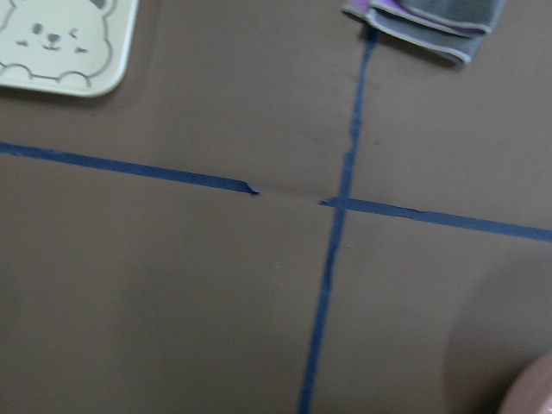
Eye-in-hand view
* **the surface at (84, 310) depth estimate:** 35 centimeters
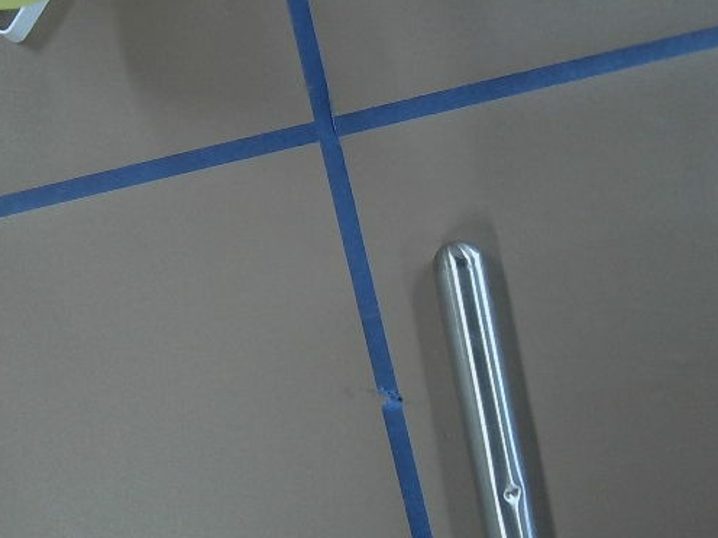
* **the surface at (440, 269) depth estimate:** 32 centimeters
